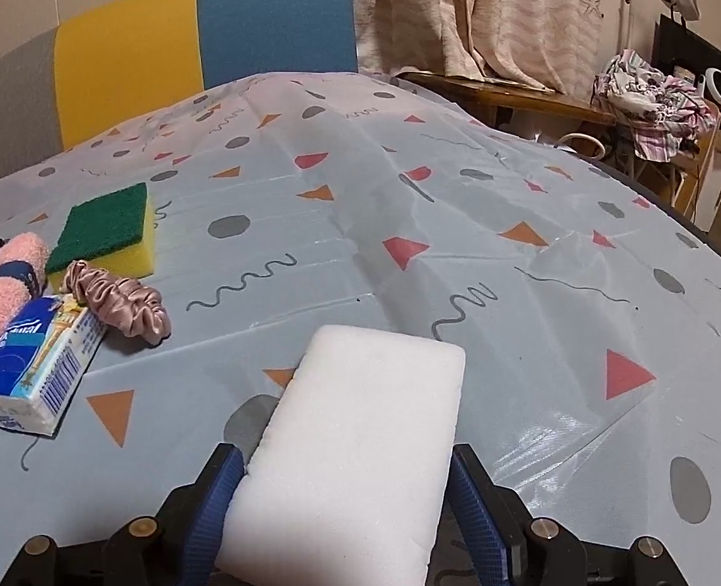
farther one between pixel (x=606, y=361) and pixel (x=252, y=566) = pixel (x=606, y=361)
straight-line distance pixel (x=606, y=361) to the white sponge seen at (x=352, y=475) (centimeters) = 13
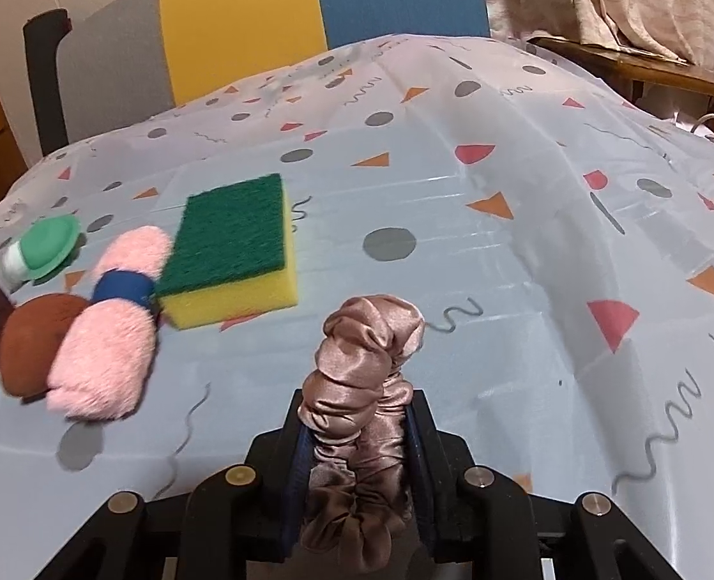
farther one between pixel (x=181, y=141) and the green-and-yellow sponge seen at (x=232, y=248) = pixel (x=181, y=141)
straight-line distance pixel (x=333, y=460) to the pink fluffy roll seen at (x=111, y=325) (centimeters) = 12
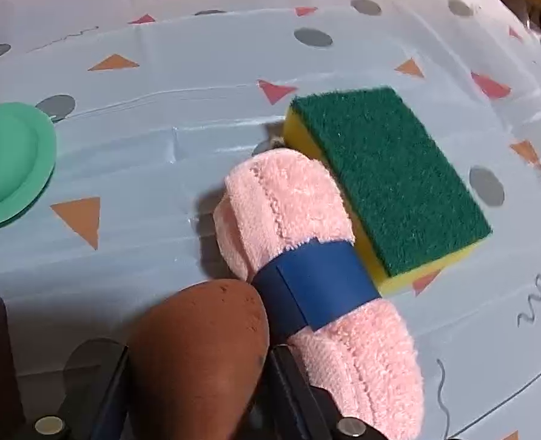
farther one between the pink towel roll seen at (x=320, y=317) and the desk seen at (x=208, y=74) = desk
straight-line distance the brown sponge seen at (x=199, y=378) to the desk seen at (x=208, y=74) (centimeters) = 19
